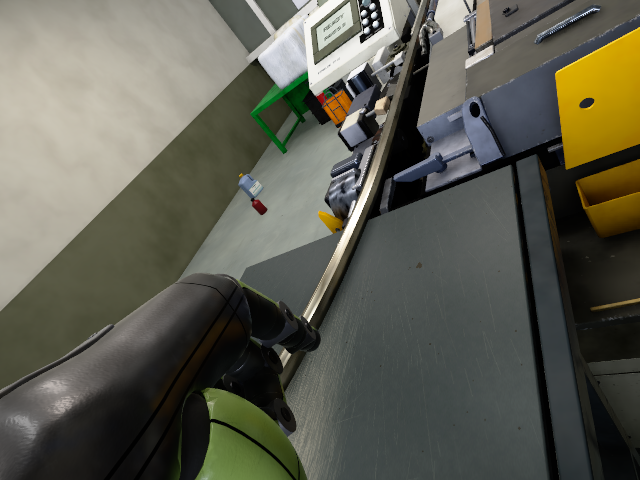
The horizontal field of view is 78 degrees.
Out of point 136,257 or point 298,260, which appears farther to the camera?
point 136,257

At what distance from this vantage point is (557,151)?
448mm

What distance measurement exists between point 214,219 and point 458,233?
14.114 ft

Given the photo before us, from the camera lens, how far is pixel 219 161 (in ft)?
15.846

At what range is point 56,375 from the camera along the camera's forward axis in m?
0.078

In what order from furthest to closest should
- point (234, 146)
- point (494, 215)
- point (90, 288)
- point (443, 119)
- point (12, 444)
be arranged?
point (234, 146), point (90, 288), point (443, 119), point (494, 215), point (12, 444)

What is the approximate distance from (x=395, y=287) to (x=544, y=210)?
0.160 m

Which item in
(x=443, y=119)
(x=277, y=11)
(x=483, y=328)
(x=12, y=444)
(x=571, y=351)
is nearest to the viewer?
(x=12, y=444)

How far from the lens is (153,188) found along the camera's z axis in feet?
13.169

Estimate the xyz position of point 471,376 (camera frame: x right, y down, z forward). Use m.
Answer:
(0.114, 0.103, 0.299)

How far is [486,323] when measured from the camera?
32.3cm

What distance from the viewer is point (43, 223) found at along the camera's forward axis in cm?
316.4

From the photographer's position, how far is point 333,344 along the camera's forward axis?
0.422 meters

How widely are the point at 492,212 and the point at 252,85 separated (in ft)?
19.490

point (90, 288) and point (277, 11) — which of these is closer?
point (90, 288)

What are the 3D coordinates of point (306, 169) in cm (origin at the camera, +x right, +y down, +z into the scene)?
(-13.0, -68.1, 382.6)

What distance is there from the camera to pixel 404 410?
314 millimetres

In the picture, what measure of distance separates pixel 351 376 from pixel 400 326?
6.6 centimetres

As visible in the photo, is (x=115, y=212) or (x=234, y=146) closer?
(x=115, y=212)

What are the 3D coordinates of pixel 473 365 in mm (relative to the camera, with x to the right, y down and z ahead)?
(118, 96, 304)

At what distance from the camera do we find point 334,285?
1.590 ft

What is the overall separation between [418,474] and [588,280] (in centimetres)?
29.3

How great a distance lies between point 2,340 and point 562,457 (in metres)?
3.480
